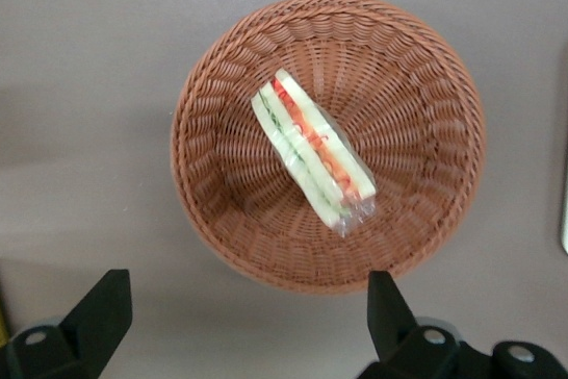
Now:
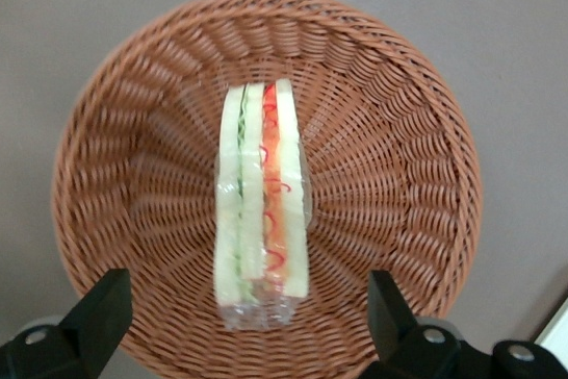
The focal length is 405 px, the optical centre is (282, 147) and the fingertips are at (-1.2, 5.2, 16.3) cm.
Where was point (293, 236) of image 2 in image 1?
[346, 163]
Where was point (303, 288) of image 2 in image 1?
[372, 188]
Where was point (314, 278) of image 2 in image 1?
[387, 176]
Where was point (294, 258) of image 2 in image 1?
[355, 175]
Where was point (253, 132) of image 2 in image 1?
[283, 117]
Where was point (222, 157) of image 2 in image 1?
[275, 146]
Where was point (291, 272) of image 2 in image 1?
[358, 183]
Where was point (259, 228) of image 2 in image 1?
[324, 171]
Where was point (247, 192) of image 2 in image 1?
[303, 155]
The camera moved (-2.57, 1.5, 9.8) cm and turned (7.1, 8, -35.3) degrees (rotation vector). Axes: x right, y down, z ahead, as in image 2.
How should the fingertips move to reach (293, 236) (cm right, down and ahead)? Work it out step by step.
Match in image 1: (346, 163)
Lens distortion: small
Corrected for the turn = (346, 163) rotated by (-7.1, -8, 35.3) degrees = (257, 228)
Disparity in x = 257 - 293 = -36 px
Pixels from centre = 257 - 282 = -25 px
Depth = (focal length · move right - pixels from centre · move ahead) / disparity = (405 · (-2.57) - (-25) · 9.8) / (-36) = (-1040.85 - (-245)) / (-36) = -795.85 / (-36) = 22.1 cm
Right of the camera = (x - centre x) · depth / focal length = (293 - 282) · 22.1 / 405 = 0.6 cm
Down from the camera = (y - centre y) · depth / focal length = (236 - 147) · 22.1 / 405 = 4.9 cm
From the fingertips = (right, down, depth) - fingertips = (0.6, 4.9, 22.1) - (-1.2, 5.2, 16.3) = (1.8, -0.3, 5.8) cm
Would the fingertips close on that exact spot? no
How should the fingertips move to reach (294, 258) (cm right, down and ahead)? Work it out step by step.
Match in image 1: (355, 175)
Lens distortion: small
Corrected for the turn = (355, 175) rotated by (-7.1, -8, 35.3) degrees = (257, 243)
Disparity in x = 257 - 294 = -37 px
Pixels from centre = 257 - 282 = -25 px
Depth = (focal length · move right - pixels from centre · move ahead) / disparity = (405 · (-2.57) - (-25) · 9.8) / (-37) = (-1040.85 - (-245)) / (-37) = -795.85 / (-37) = 21.5 cm
Right of the camera = (x - centre x) · depth / focal length = (294 - 282) · 21.5 / 405 = 0.6 cm
Down from the camera = (y - centre y) · depth / focal length = (258 - 147) · 21.5 / 405 = 5.9 cm
From the fingertips = (right, down, depth) - fingertips = (0.6, 5.9, 21.5) - (-1.2, 5.2, 16.3) = (1.8, 0.7, 5.2) cm
Would the fingertips close on that exact spot? no
